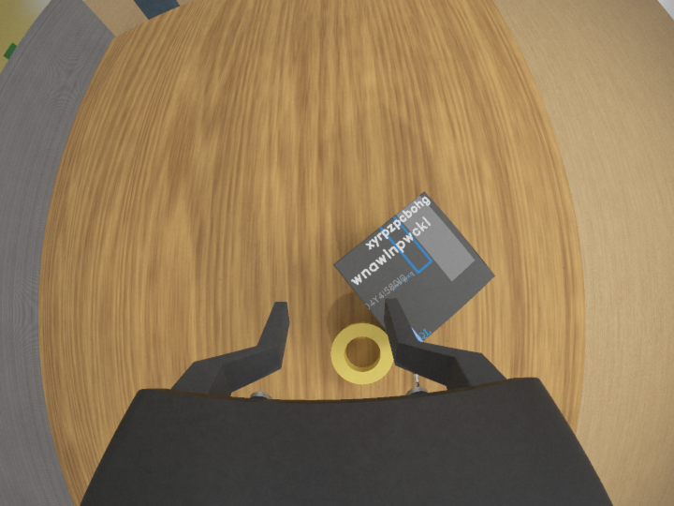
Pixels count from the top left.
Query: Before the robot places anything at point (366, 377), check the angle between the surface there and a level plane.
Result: Approx. 2 degrees.
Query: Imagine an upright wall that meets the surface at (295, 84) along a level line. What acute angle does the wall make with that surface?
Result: Approx. 90 degrees.
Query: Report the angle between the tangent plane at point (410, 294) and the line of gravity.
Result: Approx. 90 degrees.
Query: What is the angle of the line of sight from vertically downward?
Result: Approx. 12 degrees.
